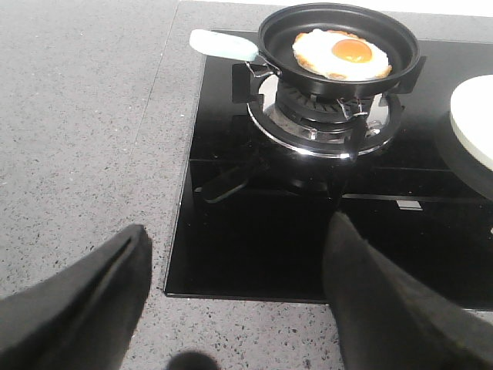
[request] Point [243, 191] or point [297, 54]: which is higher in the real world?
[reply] point [297, 54]
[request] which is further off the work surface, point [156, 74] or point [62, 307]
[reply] point [62, 307]
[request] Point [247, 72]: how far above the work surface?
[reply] 60 millimetres
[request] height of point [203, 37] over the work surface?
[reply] 121 millimetres
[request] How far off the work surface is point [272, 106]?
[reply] 16 millimetres
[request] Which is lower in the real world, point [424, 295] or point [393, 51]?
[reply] point [393, 51]
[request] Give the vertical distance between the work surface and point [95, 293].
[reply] 211 millimetres
